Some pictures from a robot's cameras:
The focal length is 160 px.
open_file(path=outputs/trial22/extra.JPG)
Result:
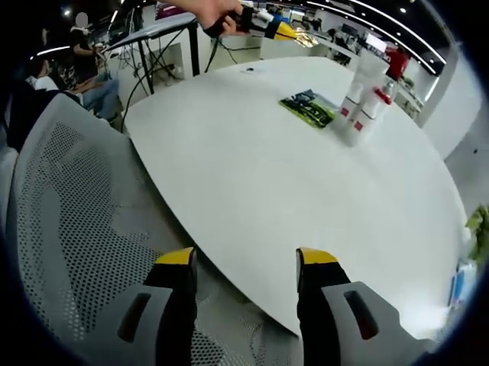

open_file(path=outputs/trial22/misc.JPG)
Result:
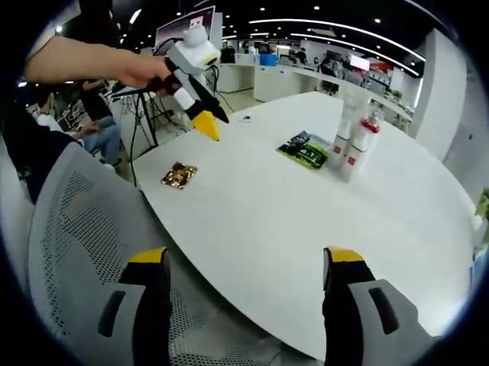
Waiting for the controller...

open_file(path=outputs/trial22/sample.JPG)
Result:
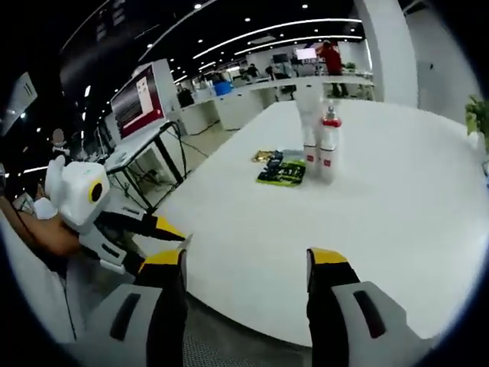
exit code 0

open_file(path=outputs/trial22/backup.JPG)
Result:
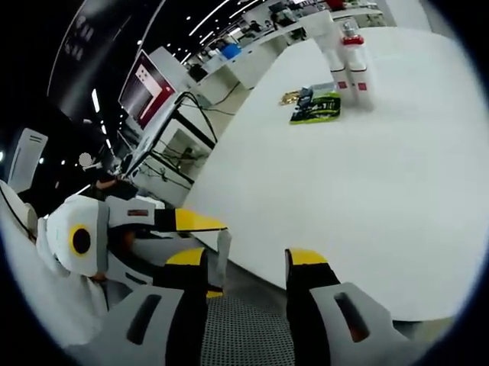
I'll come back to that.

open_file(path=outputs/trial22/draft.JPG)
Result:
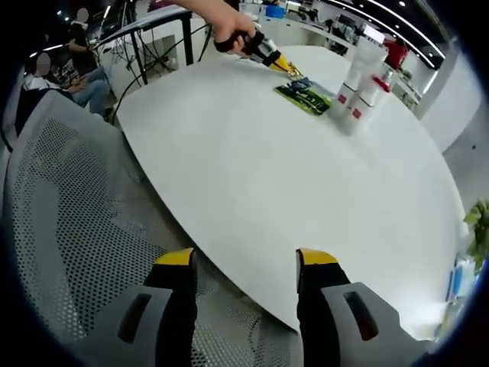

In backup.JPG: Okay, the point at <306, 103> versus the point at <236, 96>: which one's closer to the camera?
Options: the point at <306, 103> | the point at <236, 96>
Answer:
the point at <306, 103>
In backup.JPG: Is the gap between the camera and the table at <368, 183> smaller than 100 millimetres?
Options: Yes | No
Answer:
No
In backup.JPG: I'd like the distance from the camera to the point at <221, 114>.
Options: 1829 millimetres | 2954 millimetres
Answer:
2954 millimetres
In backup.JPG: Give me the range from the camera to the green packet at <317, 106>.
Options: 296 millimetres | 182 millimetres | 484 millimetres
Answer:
296 millimetres
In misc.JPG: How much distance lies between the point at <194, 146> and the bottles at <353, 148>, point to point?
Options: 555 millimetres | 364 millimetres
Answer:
364 millimetres
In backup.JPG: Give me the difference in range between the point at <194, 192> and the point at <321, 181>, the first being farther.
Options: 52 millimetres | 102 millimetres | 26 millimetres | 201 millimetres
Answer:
201 millimetres
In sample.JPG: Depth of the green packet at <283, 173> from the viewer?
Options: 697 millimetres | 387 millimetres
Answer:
387 millimetres
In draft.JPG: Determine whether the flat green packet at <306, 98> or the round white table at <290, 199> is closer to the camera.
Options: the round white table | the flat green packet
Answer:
the round white table
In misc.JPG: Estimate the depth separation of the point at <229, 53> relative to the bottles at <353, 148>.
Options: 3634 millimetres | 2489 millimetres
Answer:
2489 millimetres
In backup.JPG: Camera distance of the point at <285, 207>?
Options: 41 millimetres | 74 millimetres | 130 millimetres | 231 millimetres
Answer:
231 millimetres
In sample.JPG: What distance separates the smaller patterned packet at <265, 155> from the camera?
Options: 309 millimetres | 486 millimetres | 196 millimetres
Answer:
486 millimetres
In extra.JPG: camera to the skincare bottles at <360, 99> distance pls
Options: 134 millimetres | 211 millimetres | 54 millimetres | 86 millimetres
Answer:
211 millimetres
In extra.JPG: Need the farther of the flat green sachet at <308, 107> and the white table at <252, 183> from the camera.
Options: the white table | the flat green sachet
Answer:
the flat green sachet
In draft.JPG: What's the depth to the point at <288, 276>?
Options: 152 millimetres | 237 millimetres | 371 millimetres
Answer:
152 millimetres
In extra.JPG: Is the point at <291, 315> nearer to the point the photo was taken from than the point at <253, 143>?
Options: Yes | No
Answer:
Yes
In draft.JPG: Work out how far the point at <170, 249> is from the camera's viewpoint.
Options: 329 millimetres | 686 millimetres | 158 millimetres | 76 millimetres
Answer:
158 millimetres
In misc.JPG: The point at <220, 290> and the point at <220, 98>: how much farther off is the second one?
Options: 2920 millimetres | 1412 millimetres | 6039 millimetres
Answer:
2920 millimetres
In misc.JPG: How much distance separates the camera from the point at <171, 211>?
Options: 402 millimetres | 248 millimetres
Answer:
248 millimetres
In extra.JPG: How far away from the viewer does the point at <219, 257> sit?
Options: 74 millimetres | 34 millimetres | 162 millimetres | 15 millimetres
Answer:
162 millimetres
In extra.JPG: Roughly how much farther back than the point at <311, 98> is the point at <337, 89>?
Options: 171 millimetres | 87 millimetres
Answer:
87 millimetres
